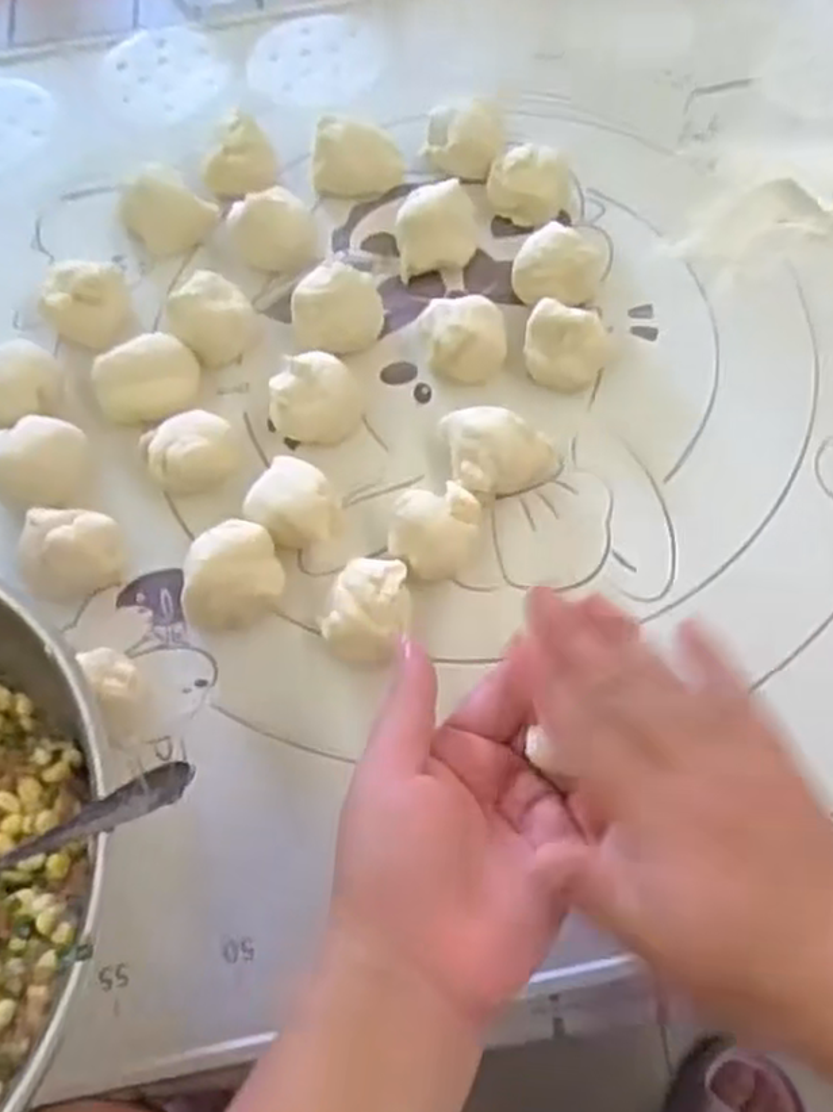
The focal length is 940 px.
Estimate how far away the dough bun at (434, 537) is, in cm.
43.9
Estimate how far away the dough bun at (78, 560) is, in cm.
43.7
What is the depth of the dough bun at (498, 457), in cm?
45.8
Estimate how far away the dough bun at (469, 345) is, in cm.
48.3
